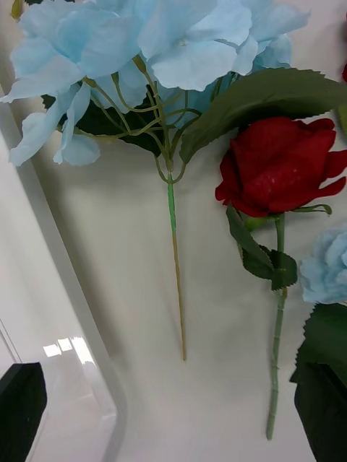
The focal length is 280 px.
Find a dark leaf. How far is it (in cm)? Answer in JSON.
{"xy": [293, 94], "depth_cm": 15.5}
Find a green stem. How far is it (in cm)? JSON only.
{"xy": [280, 227], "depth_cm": 22.0}
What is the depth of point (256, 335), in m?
0.27
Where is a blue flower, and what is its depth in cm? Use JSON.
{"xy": [325, 275], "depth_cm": 22.8}
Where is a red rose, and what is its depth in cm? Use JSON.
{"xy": [265, 167], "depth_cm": 17.9}
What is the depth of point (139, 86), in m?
0.14
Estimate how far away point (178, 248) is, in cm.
24.1
